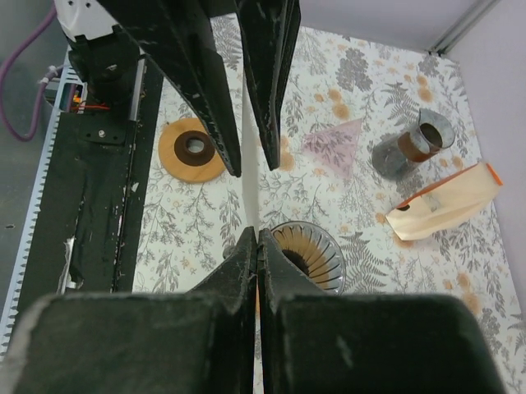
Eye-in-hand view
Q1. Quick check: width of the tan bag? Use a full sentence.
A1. In reality, the tan bag is 3.1 inches wide.

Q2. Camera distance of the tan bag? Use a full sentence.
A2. The distance from the camera to the tan bag is 21.5 inches.

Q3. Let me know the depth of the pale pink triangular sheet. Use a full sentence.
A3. The pale pink triangular sheet sits 24.9 inches from the camera.

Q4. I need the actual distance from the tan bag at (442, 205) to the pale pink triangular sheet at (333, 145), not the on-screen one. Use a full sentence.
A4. In the real scene, the tan bag at (442, 205) and the pale pink triangular sheet at (333, 145) are separated by 8.7 inches, point to point.

